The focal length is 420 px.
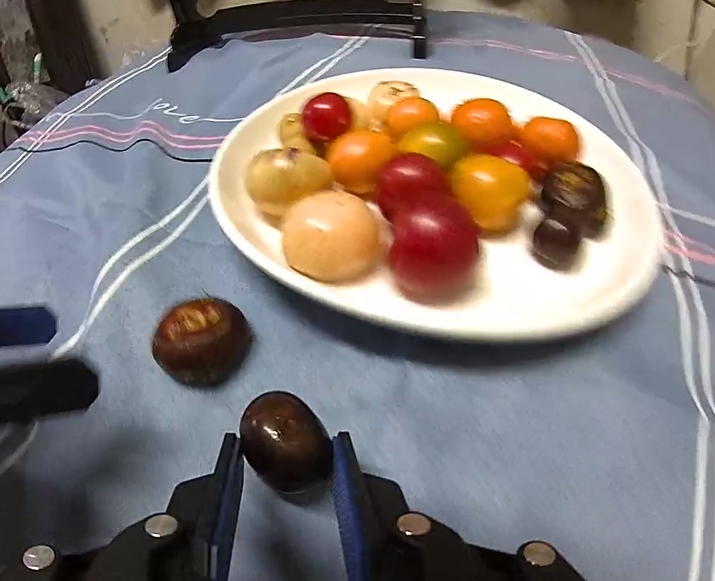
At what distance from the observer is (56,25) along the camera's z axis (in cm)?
102.4

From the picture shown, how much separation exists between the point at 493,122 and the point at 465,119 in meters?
0.017

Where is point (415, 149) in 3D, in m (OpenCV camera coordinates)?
(0.033, -0.076, 0.218)

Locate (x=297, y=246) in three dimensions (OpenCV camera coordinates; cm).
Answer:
(-2.5, -1.9, 17.7)

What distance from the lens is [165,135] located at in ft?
1.057

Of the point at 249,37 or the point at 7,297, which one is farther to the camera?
the point at 249,37

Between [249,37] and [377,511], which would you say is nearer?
[377,511]

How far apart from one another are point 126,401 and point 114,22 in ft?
5.567

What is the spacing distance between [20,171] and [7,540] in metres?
0.399

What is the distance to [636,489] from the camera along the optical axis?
0.122 meters

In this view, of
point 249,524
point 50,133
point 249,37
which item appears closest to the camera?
point 249,524

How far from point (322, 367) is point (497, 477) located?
8.1 centimetres

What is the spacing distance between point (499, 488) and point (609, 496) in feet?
0.154

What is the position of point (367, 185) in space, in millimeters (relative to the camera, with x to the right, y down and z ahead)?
(6, -56, 220)

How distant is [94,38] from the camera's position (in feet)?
4.024

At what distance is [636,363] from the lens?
15.9cm

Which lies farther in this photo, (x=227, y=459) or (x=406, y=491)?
(x=406, y=491)

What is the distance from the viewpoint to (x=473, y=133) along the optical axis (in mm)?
231

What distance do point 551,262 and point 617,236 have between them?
48 mm

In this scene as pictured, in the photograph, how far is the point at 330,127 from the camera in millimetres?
222

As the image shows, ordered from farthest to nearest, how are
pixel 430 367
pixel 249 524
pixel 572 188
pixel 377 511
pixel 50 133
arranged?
1. pixel 50 133
2. pixel 572 188
3. pixel 430 367
4. pixel 249 524
5. pixel 377 511

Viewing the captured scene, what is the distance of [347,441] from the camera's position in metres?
0.111

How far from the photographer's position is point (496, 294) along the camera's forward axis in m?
0.185
